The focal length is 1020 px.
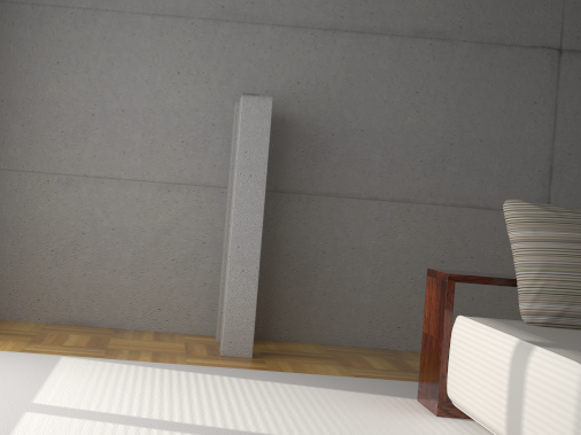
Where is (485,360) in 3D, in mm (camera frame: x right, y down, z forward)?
(852, 631, 4586)

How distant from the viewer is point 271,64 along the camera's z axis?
24.4 ft

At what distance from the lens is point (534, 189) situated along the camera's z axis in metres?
7.70

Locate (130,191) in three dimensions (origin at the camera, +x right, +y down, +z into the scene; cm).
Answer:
(-117, -19, 734)

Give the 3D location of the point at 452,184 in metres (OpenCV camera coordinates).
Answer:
(1.19, -0.25, 7.62)

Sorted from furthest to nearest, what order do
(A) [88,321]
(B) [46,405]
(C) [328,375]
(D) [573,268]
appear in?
1. (A) [88,321]
2. (C) [328,375]
3. (D) [573,268]
4. (B) [46,405]

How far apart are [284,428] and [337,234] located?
10.2ft

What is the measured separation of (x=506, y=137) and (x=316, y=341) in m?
2.07

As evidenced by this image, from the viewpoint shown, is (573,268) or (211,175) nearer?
(573,268)

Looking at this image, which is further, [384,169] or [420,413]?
[384,169]

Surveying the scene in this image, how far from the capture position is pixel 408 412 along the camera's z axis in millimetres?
5212

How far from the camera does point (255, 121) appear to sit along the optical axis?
21.3ft

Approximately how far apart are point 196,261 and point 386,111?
177 centimetres

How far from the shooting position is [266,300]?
747 cm

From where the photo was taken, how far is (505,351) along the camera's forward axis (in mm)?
4351

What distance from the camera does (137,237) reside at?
735 centimetres

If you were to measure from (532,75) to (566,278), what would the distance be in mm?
3076

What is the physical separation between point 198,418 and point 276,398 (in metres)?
0.73

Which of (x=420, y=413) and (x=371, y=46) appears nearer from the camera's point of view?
(x=420, y=413)

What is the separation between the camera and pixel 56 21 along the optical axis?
7241 mm

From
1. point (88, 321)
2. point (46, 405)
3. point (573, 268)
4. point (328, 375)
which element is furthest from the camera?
point (88, 321)

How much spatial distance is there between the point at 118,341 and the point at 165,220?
106 cm

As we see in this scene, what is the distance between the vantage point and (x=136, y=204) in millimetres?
7339
